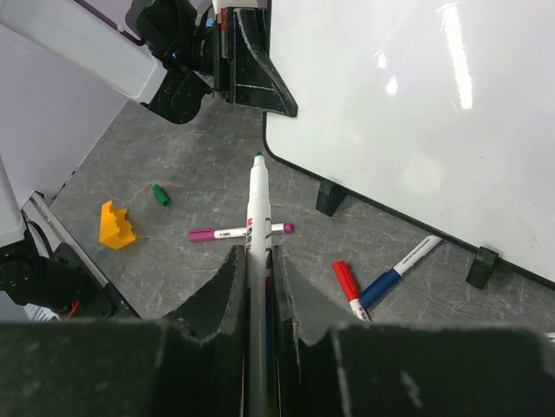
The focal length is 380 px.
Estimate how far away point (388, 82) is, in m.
0.297
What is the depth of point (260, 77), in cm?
40.1
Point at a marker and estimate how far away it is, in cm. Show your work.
Position in the image: (373, 293)
Opposite edges: (361, 304), (434, 236)
Apparent size = √((434 - 361)² + (304 - 236)²) = 100 px
Actual size ≈ 8.5 cm
Distance from the camera = focal length · actual size / apparent size = 380 · 8.5 / 100 = 32.3 cm
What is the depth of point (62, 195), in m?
0.688
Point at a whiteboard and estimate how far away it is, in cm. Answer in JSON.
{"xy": [465, 121], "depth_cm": 24.6}
